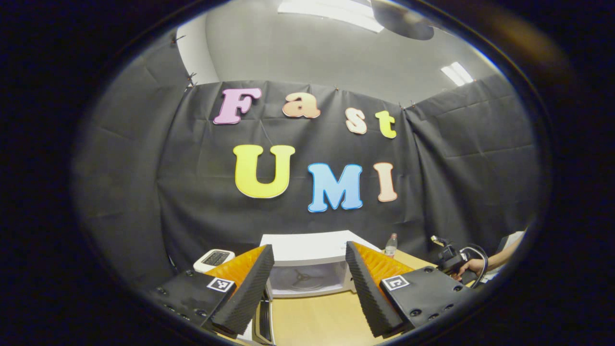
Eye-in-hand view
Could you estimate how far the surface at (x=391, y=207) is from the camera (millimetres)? approx. 974mm
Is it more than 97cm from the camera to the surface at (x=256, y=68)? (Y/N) Y
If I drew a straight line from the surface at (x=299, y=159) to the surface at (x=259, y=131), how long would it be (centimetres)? approx. 31.0cm
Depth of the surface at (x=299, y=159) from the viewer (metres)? approx. 0.899m
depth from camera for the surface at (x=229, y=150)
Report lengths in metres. approx. 0.787m
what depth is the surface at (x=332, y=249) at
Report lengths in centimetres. approx. 49.4cm
